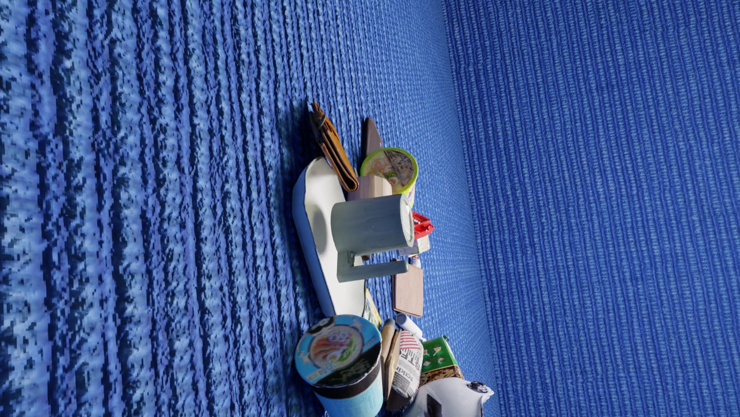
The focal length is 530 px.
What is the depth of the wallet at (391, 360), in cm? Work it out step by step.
Edge pixels: (387, 318), (387, 400)
Real span ~ 13.6 cm
Span in pixels = 400 - 318 = 82 px
Distance from the camera = focal length * real span / span in pixels = 530 * 13.6 / 82 = 87.9 cm
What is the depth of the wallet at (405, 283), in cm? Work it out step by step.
Edge pixels: (414, 256), (414, 316)
Real span ~ 13.2 cm
Span in pixels = 316 - 256 = 60 px
Distance from the camera = focal length * real span / span in pixels = 530 * 13.2 / 60 = 116.6 cm
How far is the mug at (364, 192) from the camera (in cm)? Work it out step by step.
Edge pixels: (389, 183), (362, 261)
Real span ~ 14.5 cm
Span in pixels = sqrt((389 - 362)**2 + (261 - 183)**2) = 83 px
Distance from the camera = focal length * real span / span in pixels = 530 * 14.5 / 83 = 92.6 cm
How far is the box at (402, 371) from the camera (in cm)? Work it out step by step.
Edge pixels: (409, 332), (393, 411)
Real span ~ 15.4 cm
Span in pixels = sqrt((409 - 393)**2 + (411 - 332)**2) = 81 px
Distance from the camera = focal length * real span / span in pixels = 530 * 15.4 / 81 = 100.8 cm
